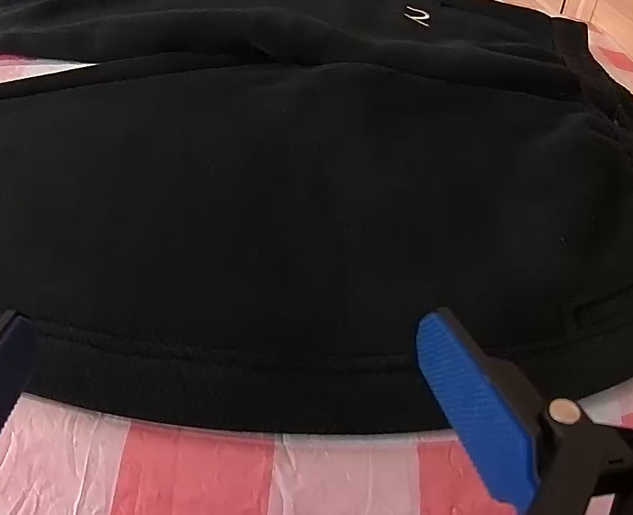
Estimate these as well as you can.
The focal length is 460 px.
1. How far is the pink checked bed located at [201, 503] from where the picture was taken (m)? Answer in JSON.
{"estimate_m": 0.15}
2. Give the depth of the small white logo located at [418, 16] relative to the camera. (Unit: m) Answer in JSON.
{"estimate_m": 0.42}
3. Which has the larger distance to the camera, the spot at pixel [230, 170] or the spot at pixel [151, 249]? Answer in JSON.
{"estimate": "spot at pixel [230, 170]"}
